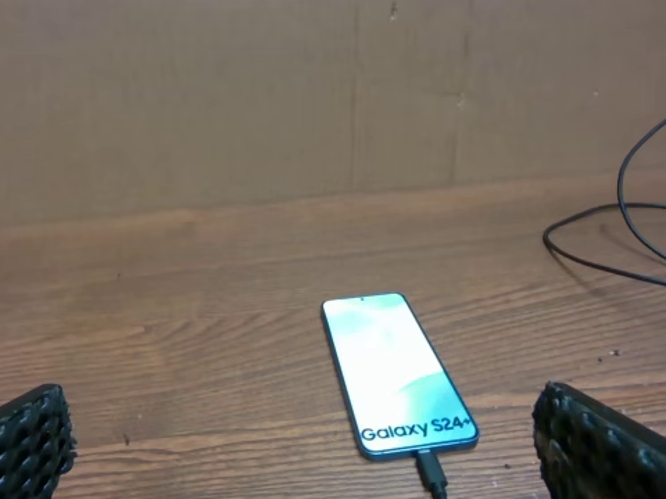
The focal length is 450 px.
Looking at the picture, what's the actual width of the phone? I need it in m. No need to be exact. 0.08 metres.
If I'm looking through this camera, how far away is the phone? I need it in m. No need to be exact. 0.29 metres.
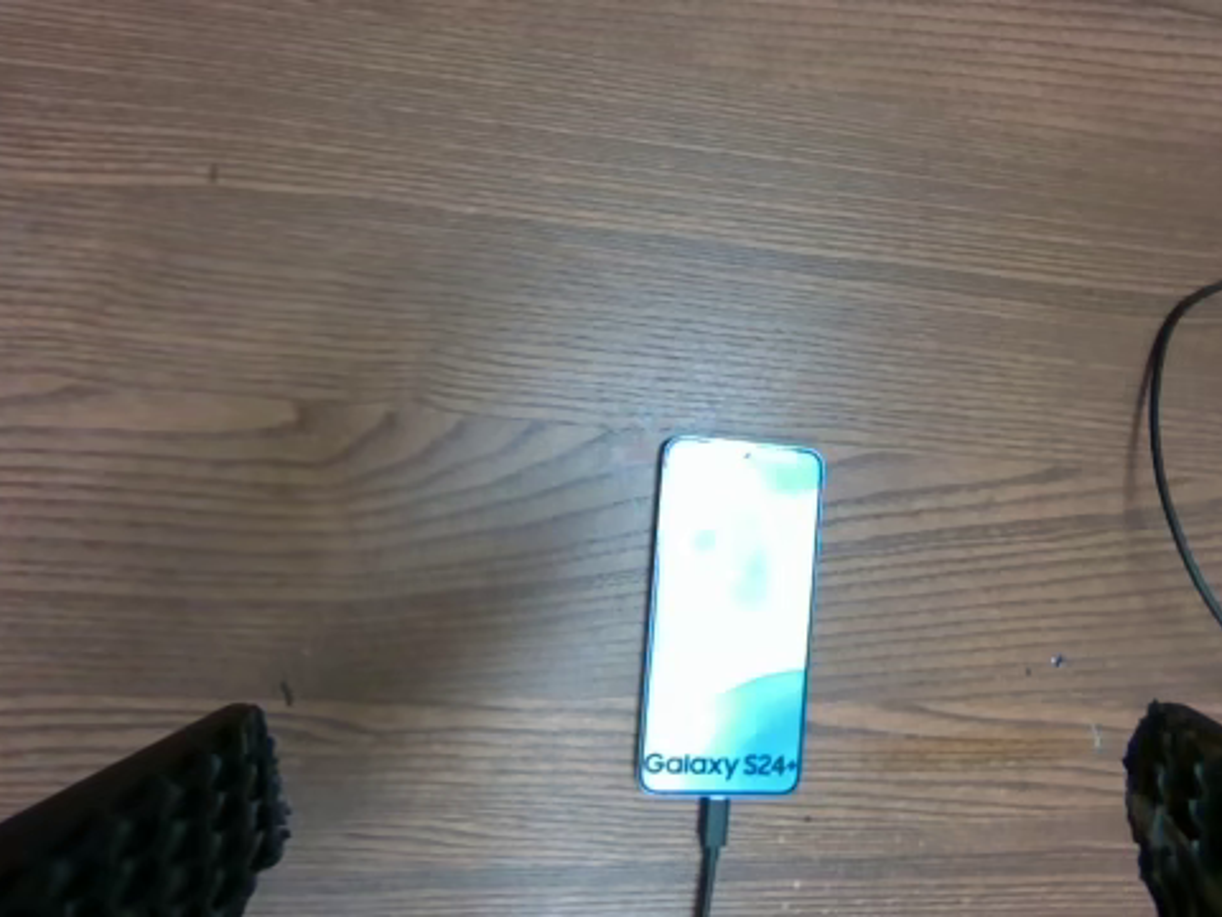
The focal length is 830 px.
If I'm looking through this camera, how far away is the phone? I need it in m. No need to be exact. 0.37 metres.
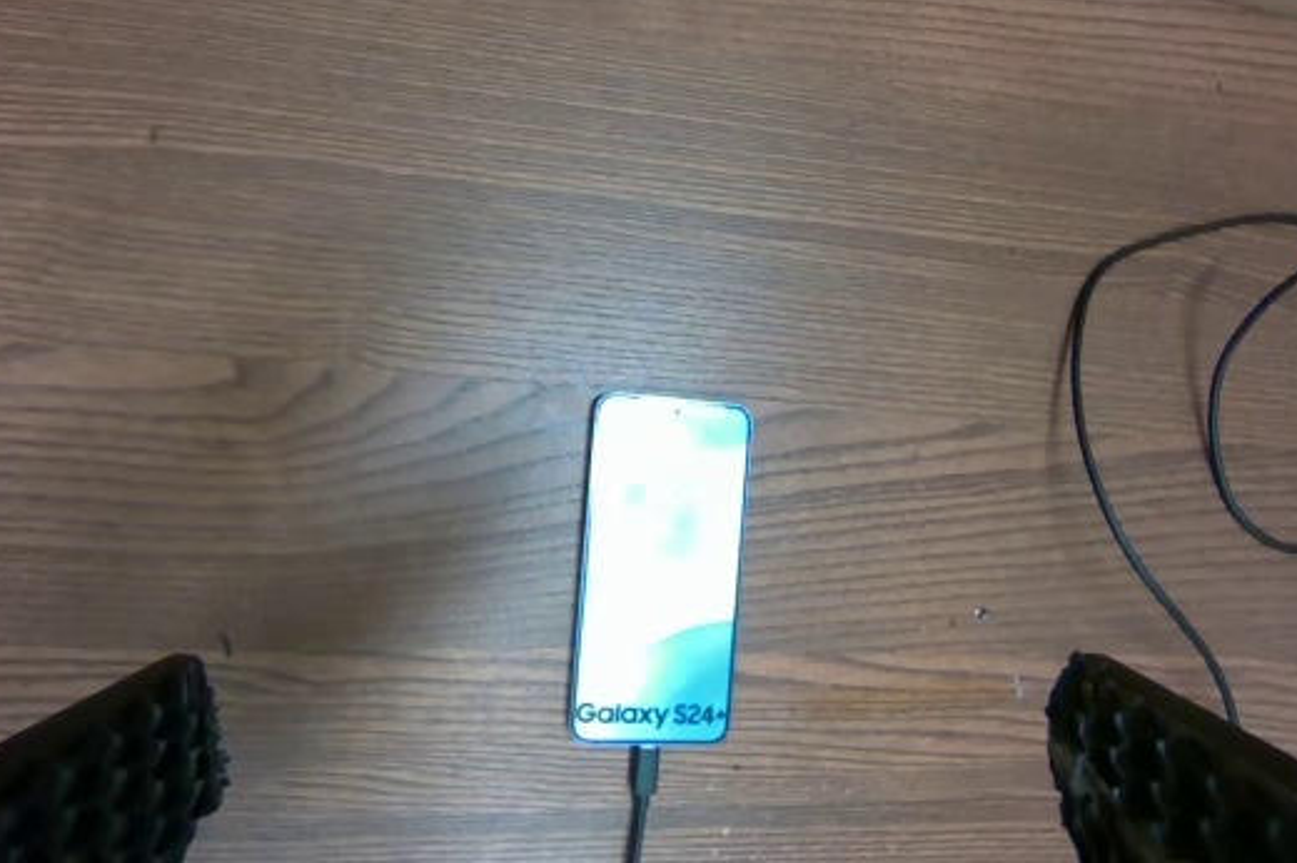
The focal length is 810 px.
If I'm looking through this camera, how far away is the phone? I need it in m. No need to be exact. 0.37 metres.
